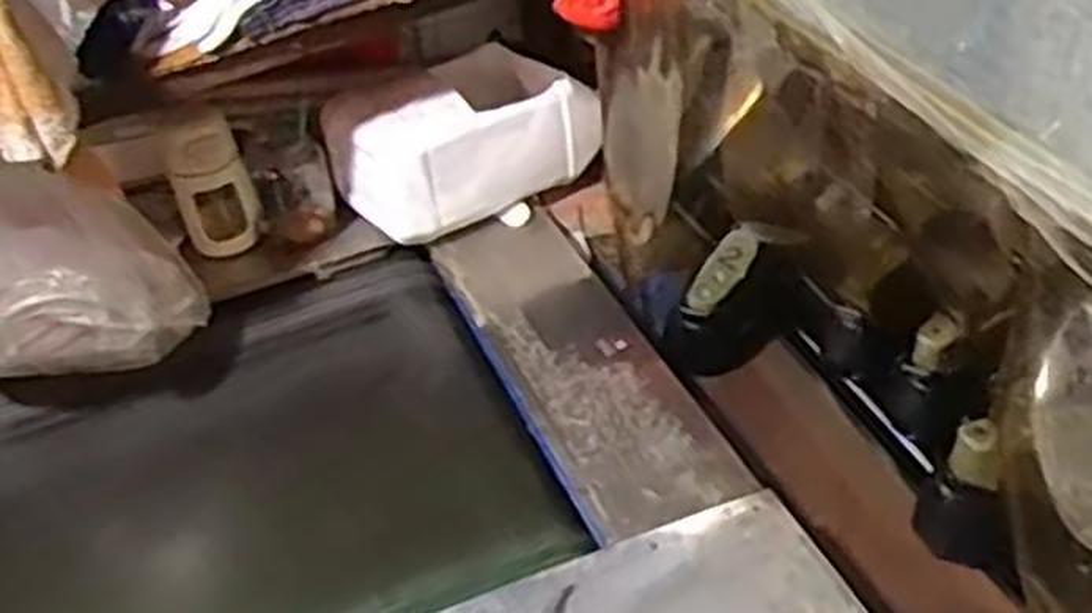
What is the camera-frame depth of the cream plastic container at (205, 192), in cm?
112.1
